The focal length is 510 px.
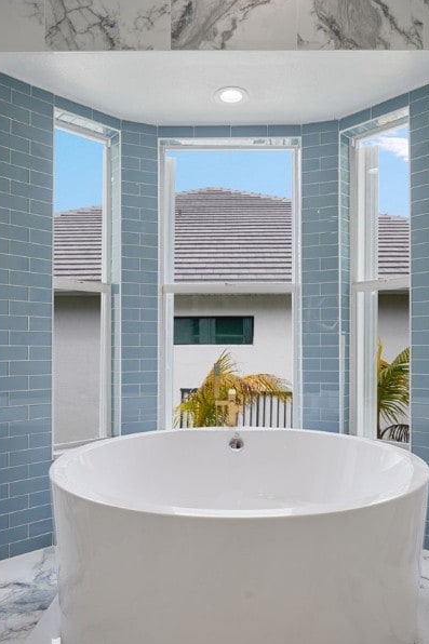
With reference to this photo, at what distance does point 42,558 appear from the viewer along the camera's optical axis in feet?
8.66

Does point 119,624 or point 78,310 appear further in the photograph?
point 78,310

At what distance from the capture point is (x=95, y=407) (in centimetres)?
325

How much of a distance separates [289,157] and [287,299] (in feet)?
3.06

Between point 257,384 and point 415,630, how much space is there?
1808 mm

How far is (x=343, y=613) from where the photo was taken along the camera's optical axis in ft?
4.62

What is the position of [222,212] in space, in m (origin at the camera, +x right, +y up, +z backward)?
(0.05, 0.73, -3.48)

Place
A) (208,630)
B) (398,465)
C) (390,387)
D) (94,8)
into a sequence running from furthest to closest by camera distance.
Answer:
(390,387) > (94,8) > (398,465) > (208,630)

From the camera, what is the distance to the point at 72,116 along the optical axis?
311cm

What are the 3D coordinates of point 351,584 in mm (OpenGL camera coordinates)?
(392, -749, -1416)

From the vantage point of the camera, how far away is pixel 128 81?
2822 millimetres

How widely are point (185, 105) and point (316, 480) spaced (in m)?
2.24

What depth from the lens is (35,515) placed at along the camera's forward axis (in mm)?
2744

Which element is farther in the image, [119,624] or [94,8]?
[94,8]

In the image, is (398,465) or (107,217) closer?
(398,465)

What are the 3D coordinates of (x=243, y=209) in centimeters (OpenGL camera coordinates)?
(20, 75, -347)

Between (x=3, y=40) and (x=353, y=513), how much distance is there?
8.67 feet

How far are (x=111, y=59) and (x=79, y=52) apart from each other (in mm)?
154

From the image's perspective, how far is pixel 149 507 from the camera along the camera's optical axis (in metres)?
1.44

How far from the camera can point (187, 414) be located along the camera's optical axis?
3.33 meters

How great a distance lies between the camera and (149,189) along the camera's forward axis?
3314mm

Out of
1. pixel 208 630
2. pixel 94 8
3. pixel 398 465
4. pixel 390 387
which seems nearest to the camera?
pixel 208 630

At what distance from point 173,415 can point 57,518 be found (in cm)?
168
